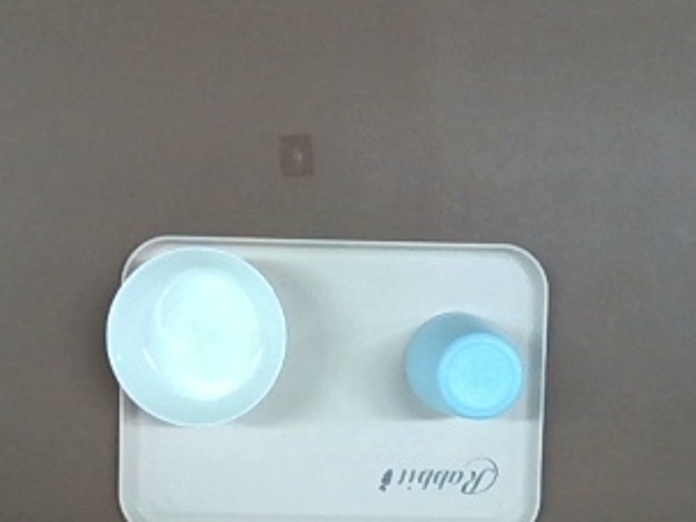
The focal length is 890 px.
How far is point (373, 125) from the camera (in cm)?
64.1
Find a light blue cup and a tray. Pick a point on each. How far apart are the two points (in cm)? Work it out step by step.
Light blue cup: at (462, 369), depth ≈ 55.4 cm
Tray: at (341, 461), depth ≈ 65.0 cm
Offset in the image plane ≈ 10.1 cm
Depth offset = 65.0 - 55.4 = 9.6 cm
Total distance = √(offset in the image plane² + depth offset²) = √(10.1² + 9.6²) = 13.9 cm
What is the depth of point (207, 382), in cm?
62.9
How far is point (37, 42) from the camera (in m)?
0.634
